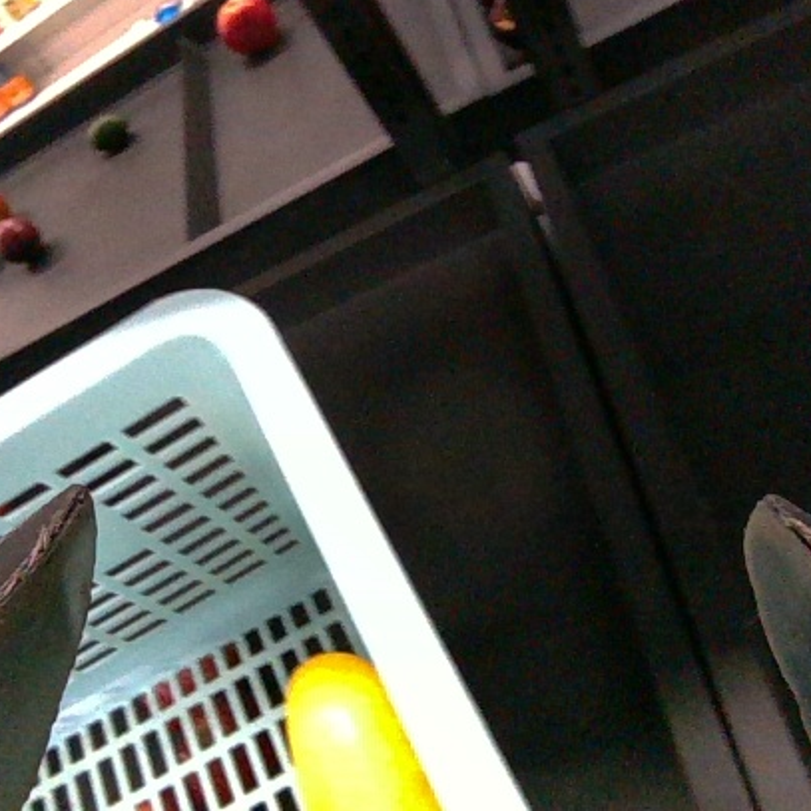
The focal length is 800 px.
- gripper cam: up or down to line up with the basket at column 246, row 560? Answer in JSON.
- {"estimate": "down"}
- Which way is the basket at column 246, row 560 from the gripper, left or right? Answer in JSON.
- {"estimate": "left"}
- Along the approach vector, what's the offset from the TCP to the basket at column 246, row 560 (metres)? Answer in JSON.
- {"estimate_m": 0.212}
